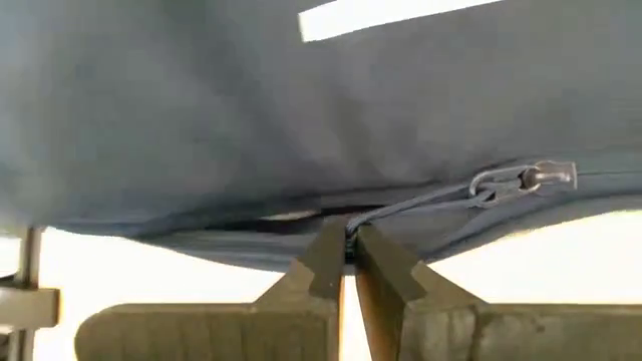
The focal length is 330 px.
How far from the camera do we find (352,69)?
0.167 m

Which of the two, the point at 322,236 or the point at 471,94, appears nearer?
the point at 322,236

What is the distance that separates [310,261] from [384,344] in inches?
0.96

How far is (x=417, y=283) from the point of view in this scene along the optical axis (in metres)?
0.065

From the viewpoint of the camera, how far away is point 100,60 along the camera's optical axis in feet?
0.567

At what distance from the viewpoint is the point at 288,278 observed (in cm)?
6.7

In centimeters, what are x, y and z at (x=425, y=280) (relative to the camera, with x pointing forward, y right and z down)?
(6.7, 2.2, 2.1)

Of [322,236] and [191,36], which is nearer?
[322,236]

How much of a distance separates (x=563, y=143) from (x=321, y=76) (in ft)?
0.416

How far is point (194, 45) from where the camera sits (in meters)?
0.171

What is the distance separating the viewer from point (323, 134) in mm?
172

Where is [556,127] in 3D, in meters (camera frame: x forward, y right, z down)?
(0.162, 0.118, -0.026)

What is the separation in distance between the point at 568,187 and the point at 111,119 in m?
0.237

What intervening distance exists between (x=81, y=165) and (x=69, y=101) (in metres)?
0.035

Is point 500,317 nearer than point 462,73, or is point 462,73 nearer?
point 500,317

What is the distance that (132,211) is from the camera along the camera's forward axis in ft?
0.614

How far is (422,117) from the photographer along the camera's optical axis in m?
0.166
